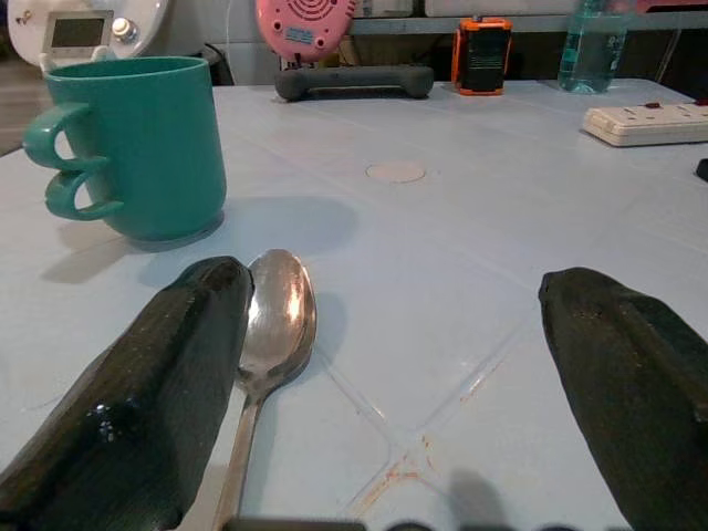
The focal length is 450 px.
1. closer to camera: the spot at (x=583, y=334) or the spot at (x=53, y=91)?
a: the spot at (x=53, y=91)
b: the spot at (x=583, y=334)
b
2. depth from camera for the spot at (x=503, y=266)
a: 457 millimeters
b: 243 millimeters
b
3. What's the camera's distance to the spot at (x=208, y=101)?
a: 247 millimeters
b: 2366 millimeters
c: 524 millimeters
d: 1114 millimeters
a
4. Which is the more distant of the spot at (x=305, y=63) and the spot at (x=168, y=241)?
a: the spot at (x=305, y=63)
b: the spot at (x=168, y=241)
a
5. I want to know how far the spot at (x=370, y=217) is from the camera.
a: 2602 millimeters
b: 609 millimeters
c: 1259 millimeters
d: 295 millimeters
d
